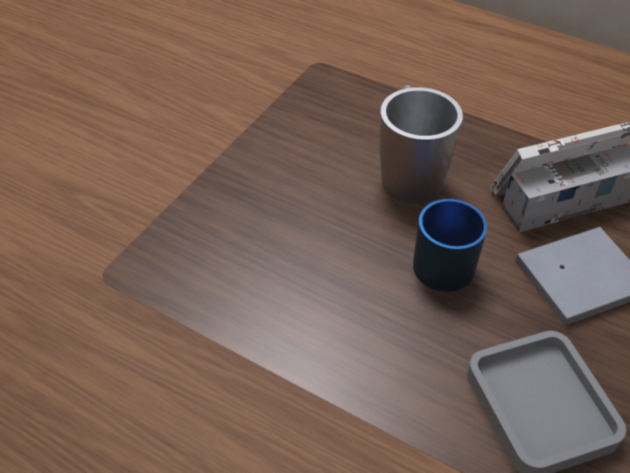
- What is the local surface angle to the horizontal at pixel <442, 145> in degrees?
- 88 degrees
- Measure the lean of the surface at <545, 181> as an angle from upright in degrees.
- 90 degrees
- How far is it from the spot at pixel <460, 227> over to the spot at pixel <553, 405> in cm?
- 19.1 cm
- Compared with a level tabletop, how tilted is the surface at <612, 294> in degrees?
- 0 degrees
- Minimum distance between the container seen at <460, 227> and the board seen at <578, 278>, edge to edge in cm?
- 4.2 cm
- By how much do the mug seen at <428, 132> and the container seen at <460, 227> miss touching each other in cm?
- 5.2 cm
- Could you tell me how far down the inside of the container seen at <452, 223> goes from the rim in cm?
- 6.2 cm
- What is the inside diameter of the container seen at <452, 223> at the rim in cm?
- 5.7 cm
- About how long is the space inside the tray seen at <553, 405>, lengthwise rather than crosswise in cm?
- 9.9 cm
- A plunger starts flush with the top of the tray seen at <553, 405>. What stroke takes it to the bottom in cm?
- 1.3 cm
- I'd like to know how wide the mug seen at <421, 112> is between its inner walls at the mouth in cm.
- 7.1 cm
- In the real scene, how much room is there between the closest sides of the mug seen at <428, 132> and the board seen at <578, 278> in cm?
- 11.1 cm
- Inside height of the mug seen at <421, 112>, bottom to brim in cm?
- 9.1 cm
